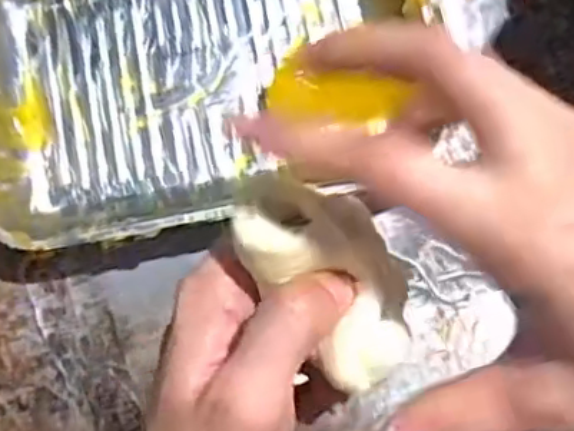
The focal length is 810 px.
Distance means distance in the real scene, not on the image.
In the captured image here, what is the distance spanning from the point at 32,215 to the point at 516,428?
52.8 centimetres

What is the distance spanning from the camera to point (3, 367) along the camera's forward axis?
2.257ft

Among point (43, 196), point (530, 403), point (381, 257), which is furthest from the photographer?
point (43, 196)

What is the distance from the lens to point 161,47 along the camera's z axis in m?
0.735

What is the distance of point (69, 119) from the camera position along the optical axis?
0.723 metres

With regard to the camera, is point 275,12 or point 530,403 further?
point 275,12

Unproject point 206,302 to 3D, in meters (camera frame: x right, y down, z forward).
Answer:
(-0.029, 0.031, 0.292)

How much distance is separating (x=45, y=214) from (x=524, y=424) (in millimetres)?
532

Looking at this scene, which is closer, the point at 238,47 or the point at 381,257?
the point at 381,257

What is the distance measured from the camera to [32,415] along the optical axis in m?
0.683

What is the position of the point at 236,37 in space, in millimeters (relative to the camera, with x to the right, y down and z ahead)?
(-47, -165, 739)

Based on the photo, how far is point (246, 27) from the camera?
2.427 feet

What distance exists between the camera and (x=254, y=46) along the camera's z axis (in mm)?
736

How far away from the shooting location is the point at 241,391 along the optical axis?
0.257 m

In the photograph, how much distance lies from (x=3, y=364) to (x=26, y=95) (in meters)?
0.235

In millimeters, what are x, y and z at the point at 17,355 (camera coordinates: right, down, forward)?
(-228, 118, 689)

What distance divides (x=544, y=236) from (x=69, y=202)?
1.795ft

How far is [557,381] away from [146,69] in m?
0.558

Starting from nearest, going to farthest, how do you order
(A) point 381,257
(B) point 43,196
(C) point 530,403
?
(C) point 530,403
(A) point 381,257
(B) point 43,196

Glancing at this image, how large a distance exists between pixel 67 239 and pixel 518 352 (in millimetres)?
447

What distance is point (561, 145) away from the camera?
24.7cm

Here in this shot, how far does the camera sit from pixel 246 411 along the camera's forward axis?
25.9 cm
